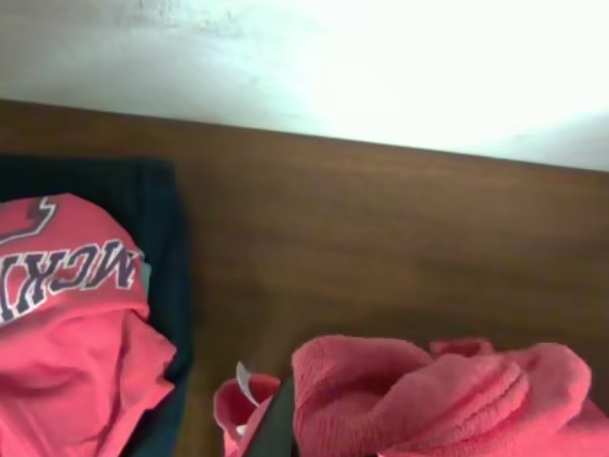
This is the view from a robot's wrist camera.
<question>Estimate depth: the spot at pixel x=363, y=211. Round it.</question>
<answer>~41 centimeters</answer>
<question>Tell me the distance between the camera and the spot at pixel x=67, y=67. Round it.</question>
<answer>~42 centimeters</answer>
<question>Is the spot at pixel x=216, y=188 less than 20 centimeters from the camera? Reply YES or NO.</question>
<answer>NO</answer>
<question>From this vantage point, how far off is the spot at pixel x=10, y=313? Round it.</question>
<answer>~29 centimeters</answer>
<question>what's the real distance the spot at pixel x=423, y=289 to the spot at pixel x=10, y=313
Round it.</question>
<answer>~29 centimeters</answer>
<question>Find the distance between the spot at pixel x=423, y=289 and the camera. Round it.</question>
<answer>~38 centimeters</answer>
<question>Estimate depth: the spot at pixel x=287, y=99. Round it.</question>
<answer>~41 centimeters</answer>
